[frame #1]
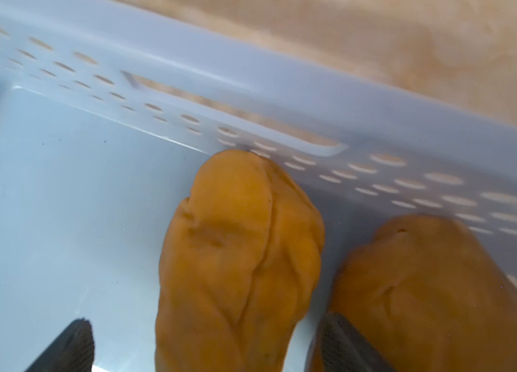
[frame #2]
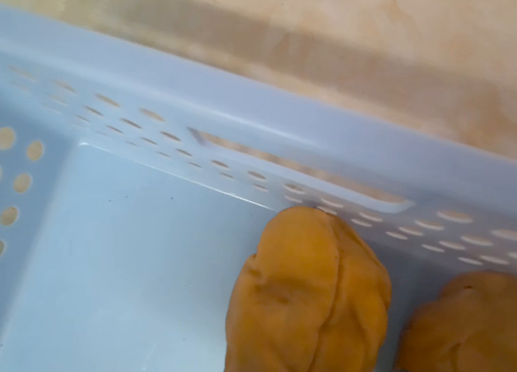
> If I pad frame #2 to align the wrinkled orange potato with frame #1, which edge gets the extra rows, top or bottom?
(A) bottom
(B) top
(A)
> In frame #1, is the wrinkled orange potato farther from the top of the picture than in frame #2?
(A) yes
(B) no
(B)
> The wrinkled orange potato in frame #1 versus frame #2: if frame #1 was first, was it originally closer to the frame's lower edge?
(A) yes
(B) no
(B)
